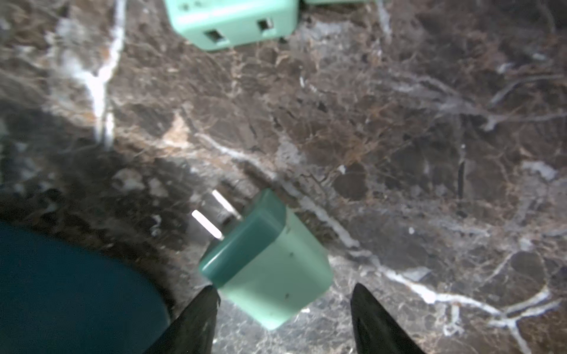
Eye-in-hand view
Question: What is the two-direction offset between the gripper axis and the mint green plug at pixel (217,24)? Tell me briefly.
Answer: Move 2.0 centimetres left and 10.1 centimetres up.

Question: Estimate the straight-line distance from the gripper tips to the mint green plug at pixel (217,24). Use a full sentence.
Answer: Measured at the fingertips, my distance to the mint green plug at pixel (217,24) is 10.3 centimetres.

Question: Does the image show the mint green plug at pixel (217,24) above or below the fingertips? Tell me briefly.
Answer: The mint green plug at pixel (217,24) appears above the fingertips in the image.

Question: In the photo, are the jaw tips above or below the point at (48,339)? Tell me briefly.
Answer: The jaw tips appear above the point at (48,339) in the photo.

